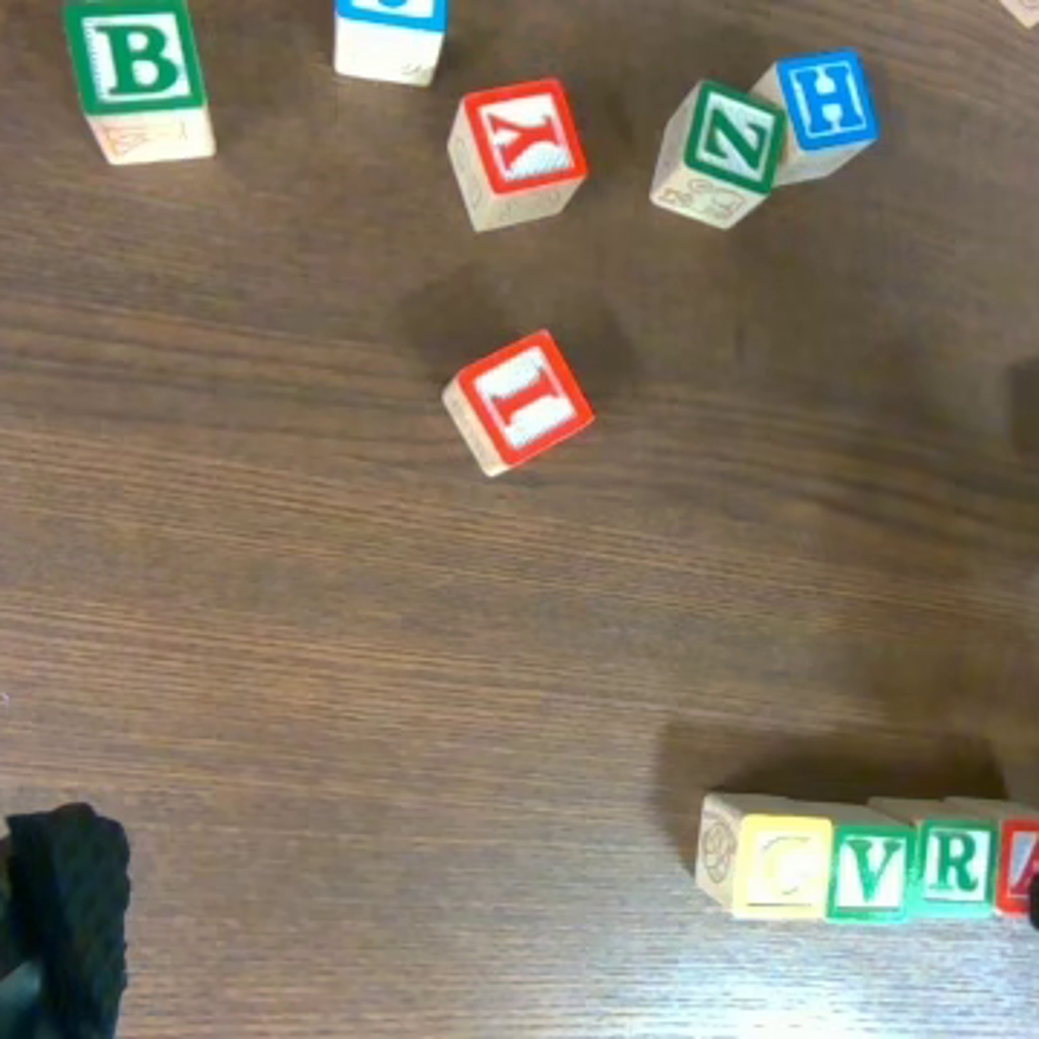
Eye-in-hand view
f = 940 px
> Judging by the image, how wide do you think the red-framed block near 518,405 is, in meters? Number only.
0.035
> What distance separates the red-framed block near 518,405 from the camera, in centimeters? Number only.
26.4
